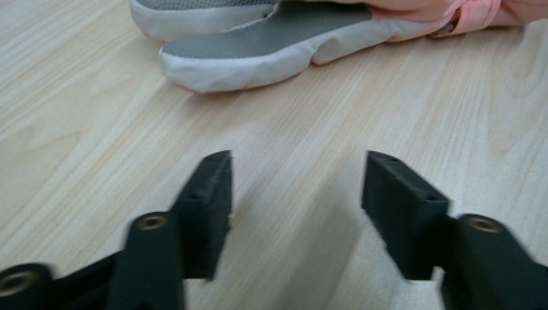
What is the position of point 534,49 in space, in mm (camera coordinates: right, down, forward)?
(143, -58, 154)

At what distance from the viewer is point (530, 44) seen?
0.155 meters

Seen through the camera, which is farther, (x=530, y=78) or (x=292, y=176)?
(x=530, y=78)

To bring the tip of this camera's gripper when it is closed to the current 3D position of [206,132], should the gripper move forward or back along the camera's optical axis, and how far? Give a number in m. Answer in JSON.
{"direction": "forward", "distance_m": 0.019}

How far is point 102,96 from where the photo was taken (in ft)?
0.464

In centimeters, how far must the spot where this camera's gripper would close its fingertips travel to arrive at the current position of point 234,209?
3.1

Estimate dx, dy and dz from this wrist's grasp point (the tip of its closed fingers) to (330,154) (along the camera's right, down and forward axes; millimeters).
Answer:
(16, -8, 14)

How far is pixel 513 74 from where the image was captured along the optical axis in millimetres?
147

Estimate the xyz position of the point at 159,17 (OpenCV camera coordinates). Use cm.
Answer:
(-5.3, -6.4, 13.0)

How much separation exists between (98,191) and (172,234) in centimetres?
8.0

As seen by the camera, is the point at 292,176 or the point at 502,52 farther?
the point at 502,52

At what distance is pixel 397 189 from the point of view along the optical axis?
77mm

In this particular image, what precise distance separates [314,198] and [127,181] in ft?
0.269

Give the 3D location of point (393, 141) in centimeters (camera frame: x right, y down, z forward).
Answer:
(5.6, -0.6, 13.1)

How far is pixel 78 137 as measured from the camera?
132 millimetres

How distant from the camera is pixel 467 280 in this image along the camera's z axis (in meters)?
0.056

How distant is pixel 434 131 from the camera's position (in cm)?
13.3

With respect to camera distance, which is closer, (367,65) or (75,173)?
(75,173)

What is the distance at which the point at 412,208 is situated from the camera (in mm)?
70

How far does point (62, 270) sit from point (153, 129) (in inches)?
2.64

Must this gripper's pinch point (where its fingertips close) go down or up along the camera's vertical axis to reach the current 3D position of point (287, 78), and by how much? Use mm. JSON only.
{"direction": "up", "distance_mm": 47}

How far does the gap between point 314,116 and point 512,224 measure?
0.310 feet

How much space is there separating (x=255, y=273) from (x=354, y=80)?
0.342 ft

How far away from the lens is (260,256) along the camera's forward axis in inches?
4.34

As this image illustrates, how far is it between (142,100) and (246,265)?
9.5cm
